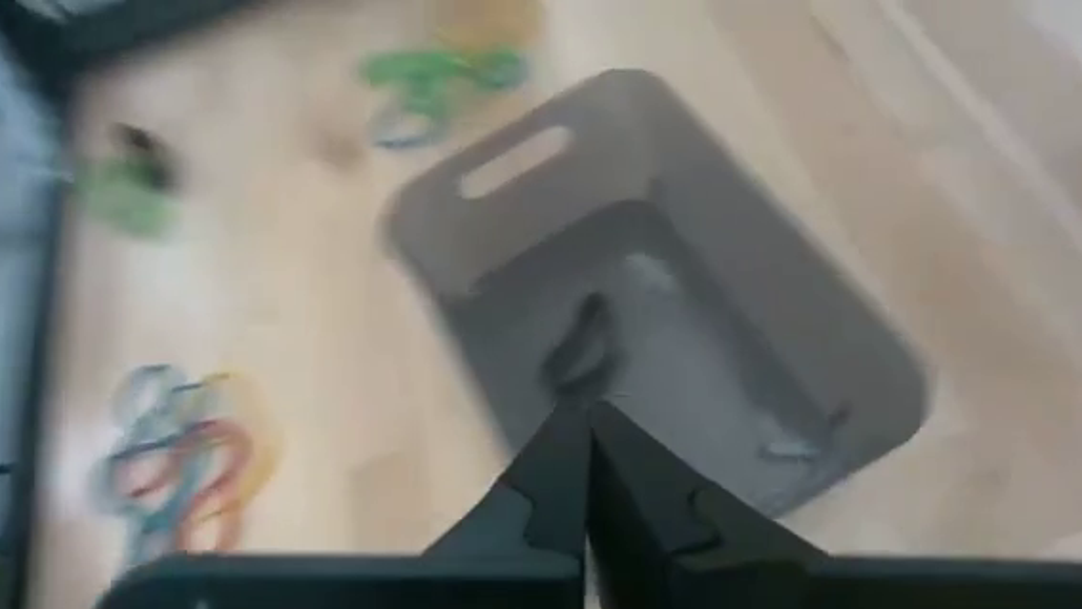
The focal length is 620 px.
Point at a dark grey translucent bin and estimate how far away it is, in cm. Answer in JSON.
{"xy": [762, 371], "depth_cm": 28.6}
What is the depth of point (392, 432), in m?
0.32
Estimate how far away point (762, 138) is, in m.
0.34
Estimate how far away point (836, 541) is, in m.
0.25
